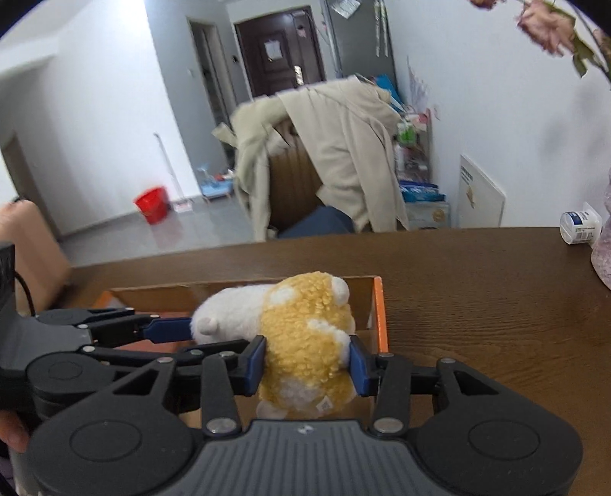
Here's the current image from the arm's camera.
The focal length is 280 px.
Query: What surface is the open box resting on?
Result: A brown wooden table
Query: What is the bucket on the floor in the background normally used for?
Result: Holding or carrying water
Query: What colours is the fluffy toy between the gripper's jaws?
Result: Yellow and white
Query: Could you check which is nearer to the camera, the beige coat at (344, 153) or the red bucket at (152, 204)? Tell me briefly.
Result: Closer: the beige coat
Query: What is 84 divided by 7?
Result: 84 divided by 7 is 12.
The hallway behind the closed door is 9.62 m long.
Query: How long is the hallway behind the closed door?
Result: The hallway is 9.62 m long.
